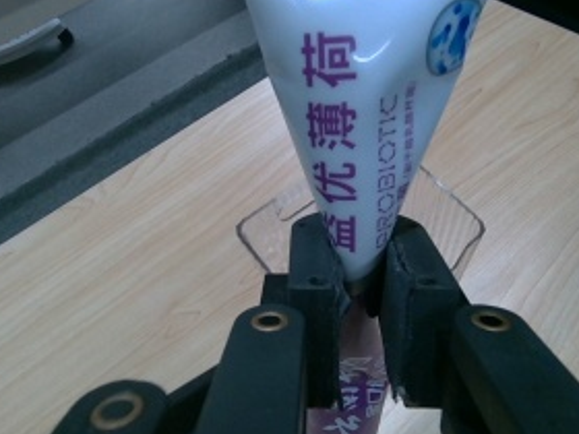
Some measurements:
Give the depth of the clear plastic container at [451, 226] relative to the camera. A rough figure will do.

27 cm

